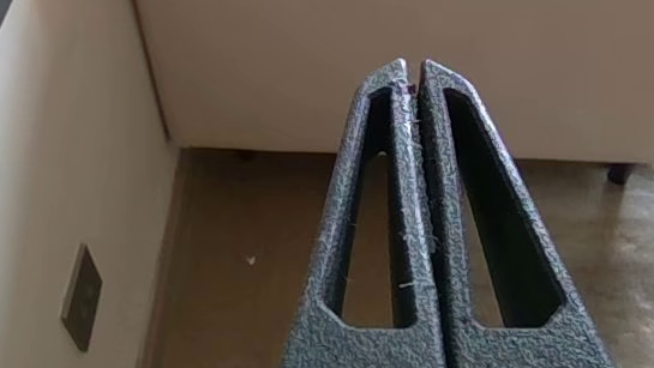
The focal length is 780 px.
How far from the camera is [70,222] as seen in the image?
77.5 centimetres

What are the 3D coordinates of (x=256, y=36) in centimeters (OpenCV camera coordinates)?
(-9.0, -18.9, 99.8)

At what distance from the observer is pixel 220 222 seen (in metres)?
1.307

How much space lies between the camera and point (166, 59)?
104.4 cm

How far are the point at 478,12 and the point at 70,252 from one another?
0.548 metres

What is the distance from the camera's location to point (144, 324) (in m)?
1.122

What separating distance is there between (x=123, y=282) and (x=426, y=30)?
0.494 metres

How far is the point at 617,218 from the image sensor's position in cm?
130.3

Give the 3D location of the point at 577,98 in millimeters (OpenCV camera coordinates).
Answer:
(352, -119, 1080)

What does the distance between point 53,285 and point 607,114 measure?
2.540 ft

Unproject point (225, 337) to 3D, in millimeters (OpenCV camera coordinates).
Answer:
(-151, 229, 1190)

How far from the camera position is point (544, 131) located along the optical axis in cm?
113.8

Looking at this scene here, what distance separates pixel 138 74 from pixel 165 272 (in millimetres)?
333

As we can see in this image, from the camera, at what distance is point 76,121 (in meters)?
0.775

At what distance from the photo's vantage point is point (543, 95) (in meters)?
1.073

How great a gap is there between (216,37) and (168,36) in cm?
6.2

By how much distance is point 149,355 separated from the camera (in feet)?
3.622
